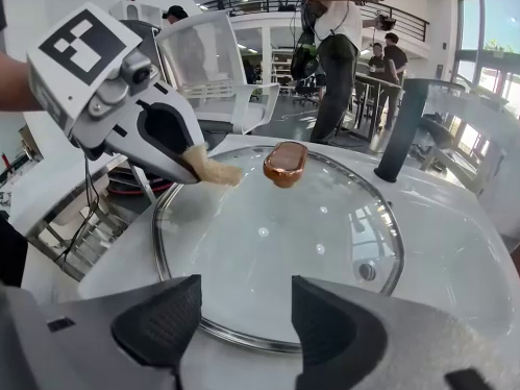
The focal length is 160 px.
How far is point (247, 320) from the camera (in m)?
0.105
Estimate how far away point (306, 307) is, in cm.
7.2
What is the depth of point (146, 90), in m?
0.122
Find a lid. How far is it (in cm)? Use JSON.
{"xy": [256, 234], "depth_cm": 17.4}
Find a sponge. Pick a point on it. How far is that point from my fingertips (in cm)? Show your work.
Where the fingertips would meet: at (236, 271), depth ≈ 10.7 cm
Sponge: at (211, 171), depth ≈ 14.9 cm
Forward = object depth - fingertip depth = 14.9 - 10.7 = 4.2 cm
Right of the fingertips ≈ -2.7 cm
Down from the fingertips ≈ -8.0 cm
Straight-line distance = √(forward² + right² + down²) = √(4.2² + (-2.7)² + (-8.0)²) = 9.4 cm
